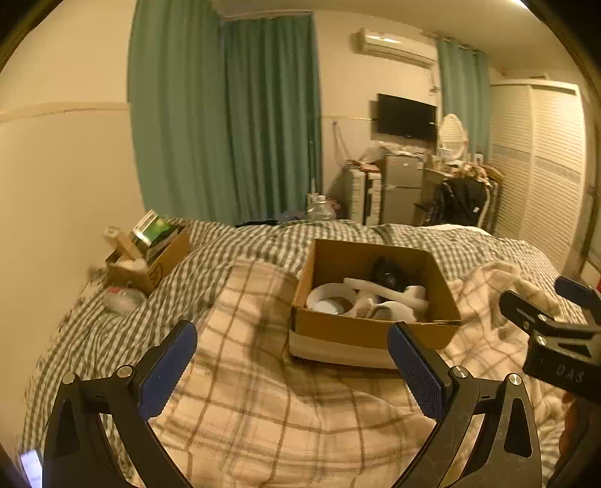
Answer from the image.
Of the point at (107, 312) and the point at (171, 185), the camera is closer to the point at (107, 312).
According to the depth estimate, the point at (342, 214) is 2.161 meters from the camera.
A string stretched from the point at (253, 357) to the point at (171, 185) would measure 1.110 meters.
